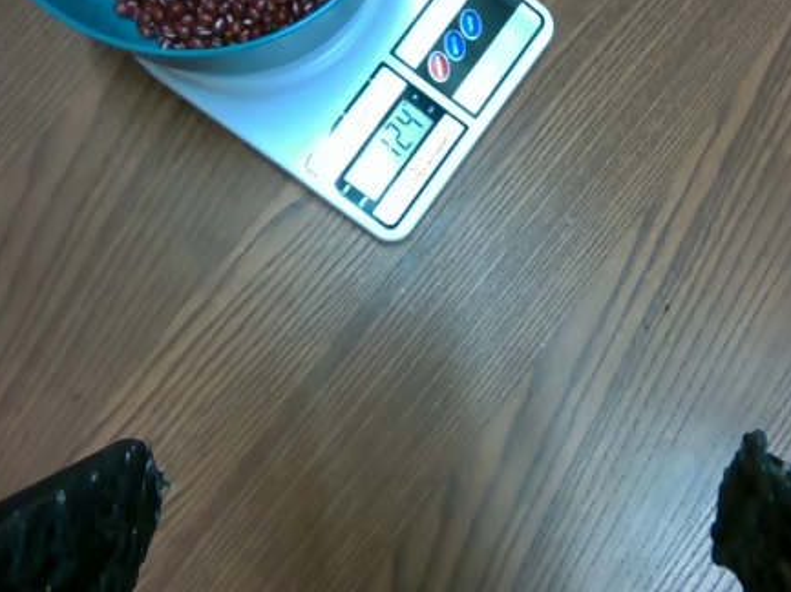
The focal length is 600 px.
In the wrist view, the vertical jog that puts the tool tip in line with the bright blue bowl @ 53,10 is 6.1 cm up.
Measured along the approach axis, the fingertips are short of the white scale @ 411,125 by 23.4 cm.
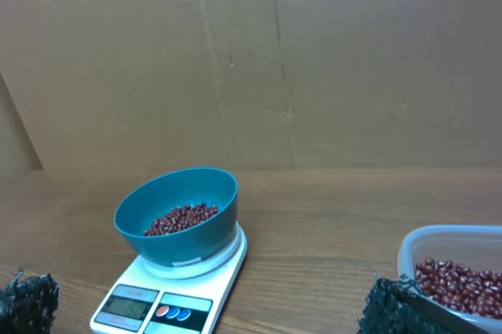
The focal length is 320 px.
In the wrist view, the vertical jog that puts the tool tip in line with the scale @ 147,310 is 22.7 cm down.
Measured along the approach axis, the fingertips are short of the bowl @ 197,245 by 23.4 cm.
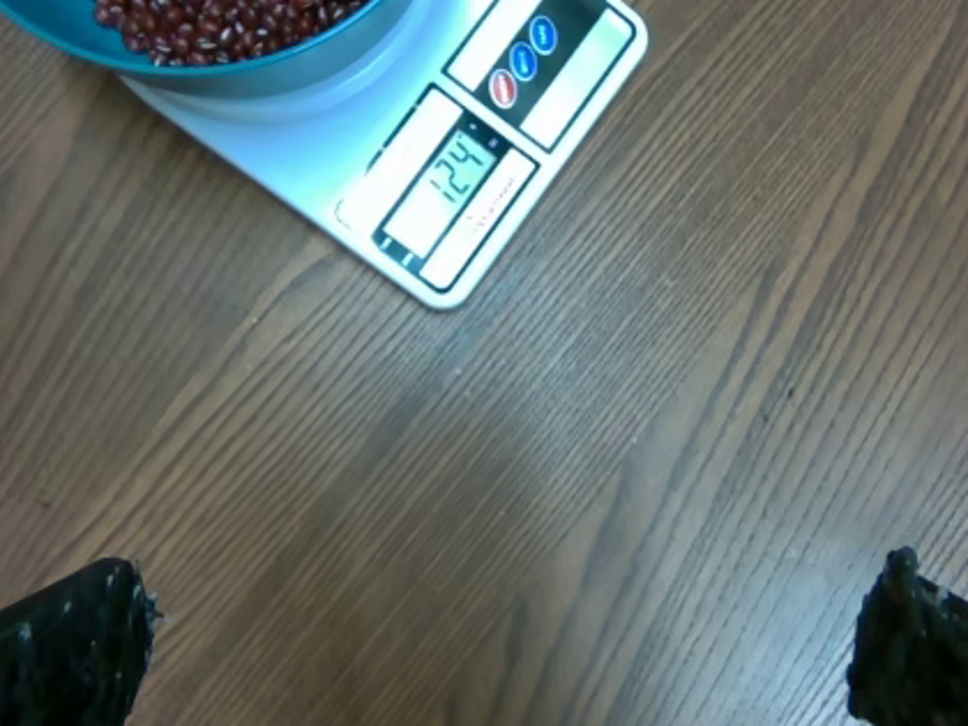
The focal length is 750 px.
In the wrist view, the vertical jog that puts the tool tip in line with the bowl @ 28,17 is 6.1 cm up.
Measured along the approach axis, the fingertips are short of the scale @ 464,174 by 23.2 cm.
